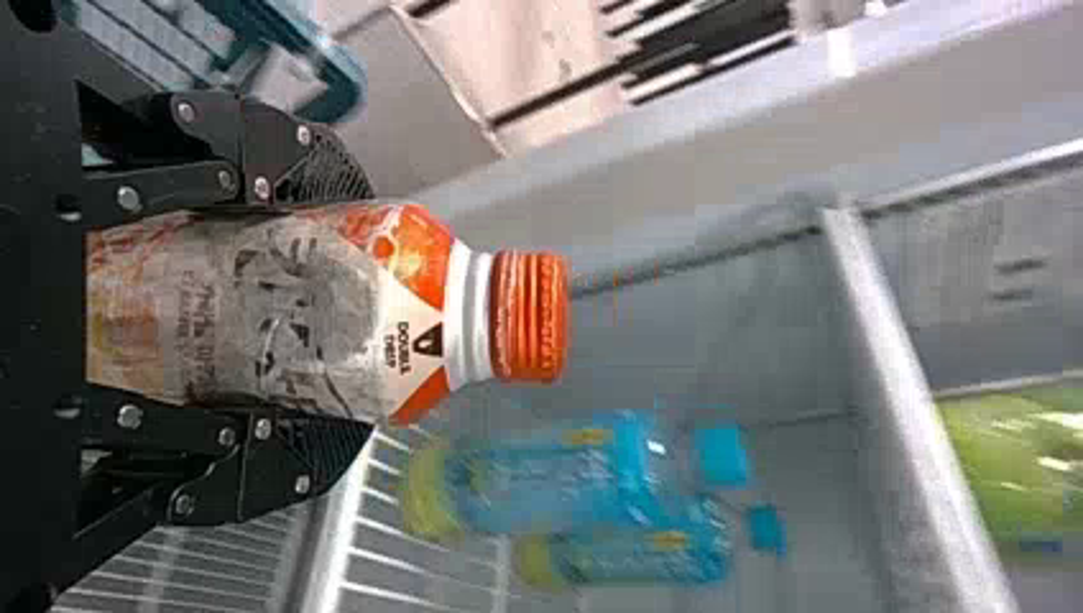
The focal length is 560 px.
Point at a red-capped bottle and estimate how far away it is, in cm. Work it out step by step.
Pixel: (325, 310)
Endpoints: (328, 208), (328, 412)
Size in the image = 412 - 208 = 204 px
Physical size ≈ 5.5 cm
Depth = focal length × physical size / size in the image = 560 × 5.5 / 204 = 15.1 cm
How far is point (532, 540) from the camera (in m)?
0.435
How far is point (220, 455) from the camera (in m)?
0.125
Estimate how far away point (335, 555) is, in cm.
28.1
